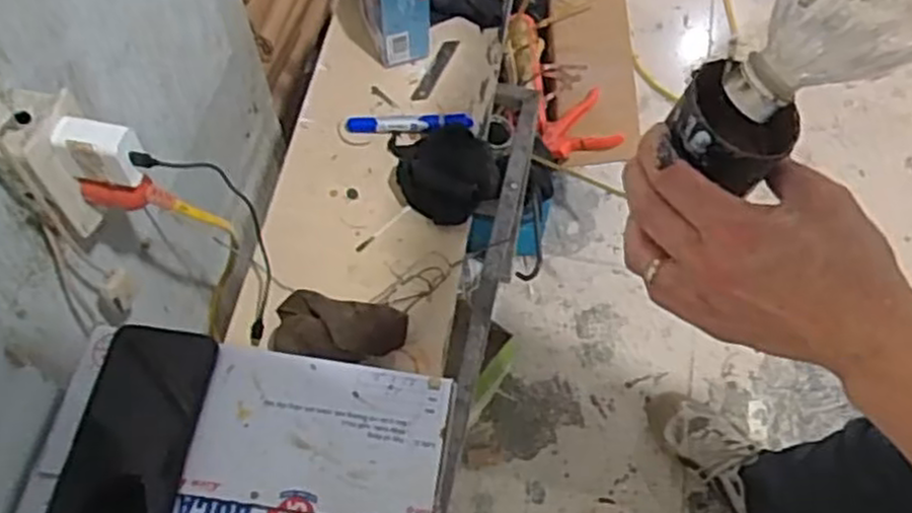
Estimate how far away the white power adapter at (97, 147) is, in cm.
61.1
